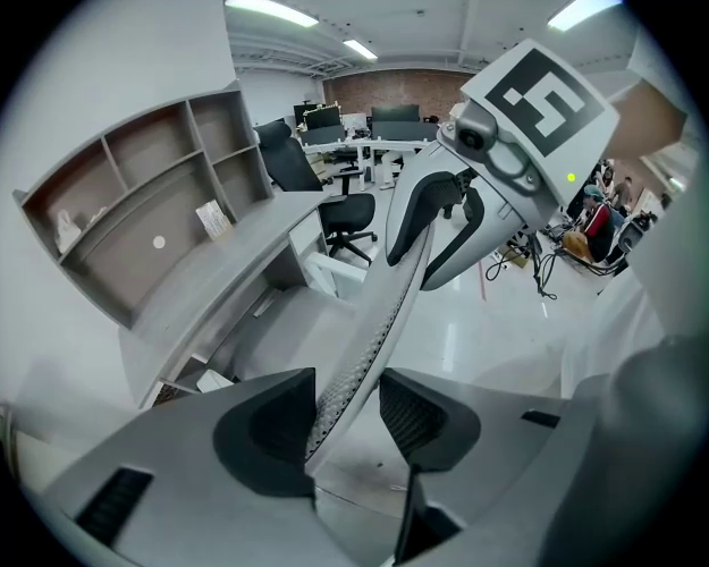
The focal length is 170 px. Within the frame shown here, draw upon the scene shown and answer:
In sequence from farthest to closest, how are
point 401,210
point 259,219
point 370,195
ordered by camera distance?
point 370,195 → point 259,219 → point 401,210

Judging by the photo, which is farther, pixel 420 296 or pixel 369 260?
pixel 369 260

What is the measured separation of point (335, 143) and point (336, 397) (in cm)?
307.4

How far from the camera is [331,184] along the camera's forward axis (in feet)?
10.175

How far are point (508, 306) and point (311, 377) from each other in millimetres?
1504

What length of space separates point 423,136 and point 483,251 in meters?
2.561

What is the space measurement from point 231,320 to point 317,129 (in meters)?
2.955

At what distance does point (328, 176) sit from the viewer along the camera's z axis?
324.5 cm

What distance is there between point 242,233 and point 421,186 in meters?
0.690

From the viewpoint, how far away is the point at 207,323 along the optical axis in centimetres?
37.2

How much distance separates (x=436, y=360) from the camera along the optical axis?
0.868 meters

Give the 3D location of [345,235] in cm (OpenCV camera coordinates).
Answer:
(-8.4, -44.6, 154.1)

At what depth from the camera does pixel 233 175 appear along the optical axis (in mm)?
659

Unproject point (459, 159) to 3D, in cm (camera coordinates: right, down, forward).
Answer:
(7.8, -9.2, 9.8)

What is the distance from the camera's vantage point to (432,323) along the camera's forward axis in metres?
1.018

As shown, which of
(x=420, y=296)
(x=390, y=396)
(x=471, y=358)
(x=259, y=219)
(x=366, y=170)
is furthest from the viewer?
(x=366, y=170)

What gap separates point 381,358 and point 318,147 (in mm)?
3267

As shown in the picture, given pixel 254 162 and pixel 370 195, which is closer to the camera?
pixel 254 162

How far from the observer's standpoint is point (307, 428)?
74 millimetres

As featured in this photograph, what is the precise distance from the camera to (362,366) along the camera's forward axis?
94mm

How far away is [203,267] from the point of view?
47.4cm

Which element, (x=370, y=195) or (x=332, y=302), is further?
(x=370, y=195)

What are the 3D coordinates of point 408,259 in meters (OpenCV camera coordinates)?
(0.046, -0.021, 0.139)
